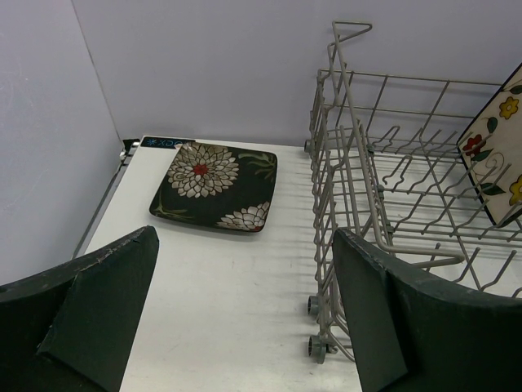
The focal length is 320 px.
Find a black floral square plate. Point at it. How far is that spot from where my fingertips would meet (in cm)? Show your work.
Where the fingertips would meet: at (243, 235), depth: about 14.9 cm
Black floral square plate: at (218, 187), depth: about 57.3 cm
Ahead = object depth - fingertip depth = 57.3 - 14.9 = 42.4 cm
Right of the fingertips: about -6.0 cm
Down from the fingertips: about -3.7 cm
Total distance = sqrt(ahead^2 + right^2 + down^2) = sqrt(42.4^2 + (-6.0)^2 + (-3.7)^2) = 43.0 cm
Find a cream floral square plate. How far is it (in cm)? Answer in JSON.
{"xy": [490, 144], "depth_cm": 53.7}
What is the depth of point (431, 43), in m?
0.515
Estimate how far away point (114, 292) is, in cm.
10.6
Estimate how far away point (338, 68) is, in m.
0.552
